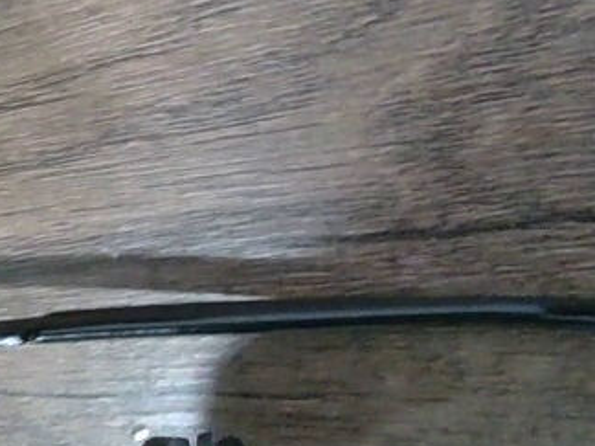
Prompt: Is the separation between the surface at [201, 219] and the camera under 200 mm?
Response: Yes

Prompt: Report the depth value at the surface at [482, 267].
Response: Depth: 85 mm.

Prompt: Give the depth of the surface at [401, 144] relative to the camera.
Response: Maybe 84 mm.

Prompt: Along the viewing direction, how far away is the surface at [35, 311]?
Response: Depth: 105 mm.

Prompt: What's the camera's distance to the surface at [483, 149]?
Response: Looks like 82 mm.

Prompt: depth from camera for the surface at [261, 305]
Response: Somewhere near 93 mm.

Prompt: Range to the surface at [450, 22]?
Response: Its depth is about 80 mm.

